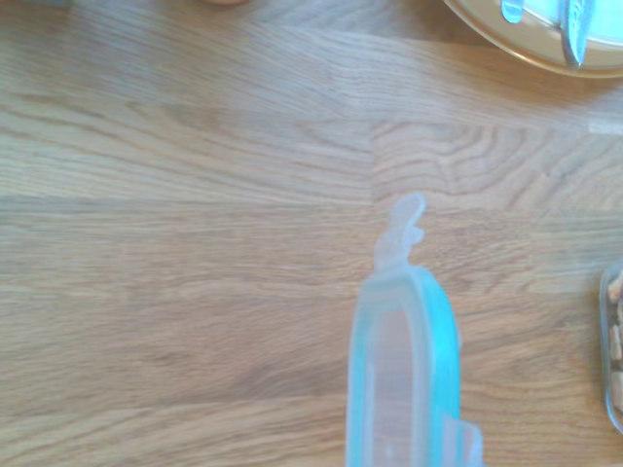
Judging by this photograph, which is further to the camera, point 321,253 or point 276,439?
point 321,253

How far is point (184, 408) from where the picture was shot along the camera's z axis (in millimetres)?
283

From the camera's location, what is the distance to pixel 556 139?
36.9 cm

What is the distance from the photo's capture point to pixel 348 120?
331mm

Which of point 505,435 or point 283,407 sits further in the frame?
point 505,435

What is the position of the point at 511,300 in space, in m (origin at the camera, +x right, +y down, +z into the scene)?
(0.112, 0.037, 0.343)

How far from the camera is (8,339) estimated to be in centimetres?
26.7

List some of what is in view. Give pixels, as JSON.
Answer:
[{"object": "container", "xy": [613, 341]}, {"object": "lid", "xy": [401, 370]}]

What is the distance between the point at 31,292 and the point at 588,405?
0.31 meters

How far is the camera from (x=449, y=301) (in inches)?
13.05

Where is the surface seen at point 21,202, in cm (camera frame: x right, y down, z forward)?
(-14.0, -1.6, 27.7)

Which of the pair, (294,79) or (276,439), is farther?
(294,79)

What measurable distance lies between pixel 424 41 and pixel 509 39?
0.05 meters

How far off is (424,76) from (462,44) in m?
0.04

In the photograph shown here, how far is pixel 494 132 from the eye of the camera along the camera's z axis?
0.36m

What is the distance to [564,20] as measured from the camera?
31.8 centimetres

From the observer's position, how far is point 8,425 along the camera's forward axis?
0.26m

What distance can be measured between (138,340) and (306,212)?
0.11m
